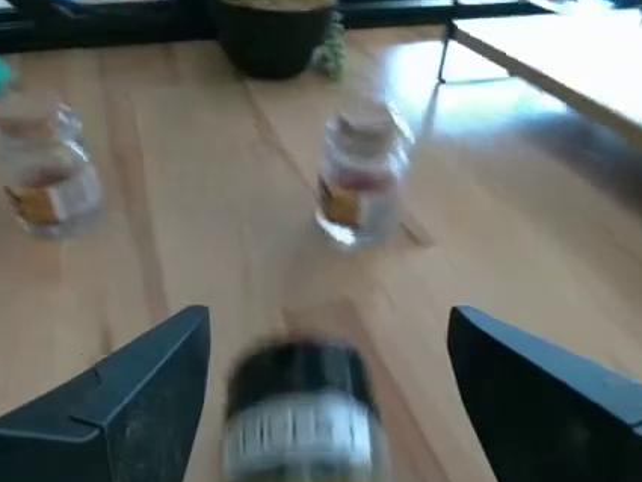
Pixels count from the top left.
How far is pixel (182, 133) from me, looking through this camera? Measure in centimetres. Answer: Pixel (182, 133) sits about 31.9 centimetres away.
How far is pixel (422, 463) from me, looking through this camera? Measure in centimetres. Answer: Pixel (422, 463) sits about 15.7 centimetres away.
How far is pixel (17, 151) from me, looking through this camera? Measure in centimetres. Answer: Pixel (17, 151) sits about 20.5 centimetres away.
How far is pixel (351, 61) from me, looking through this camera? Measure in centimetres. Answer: Pixel (351, 61) sits about 44.5 centimetres away.
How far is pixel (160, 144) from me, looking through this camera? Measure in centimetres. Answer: Pixel (160, 144) sits about 30.7 centimetres away.
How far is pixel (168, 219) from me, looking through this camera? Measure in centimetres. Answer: Pixel (168, 219) sits about 24.5 centimetres away.
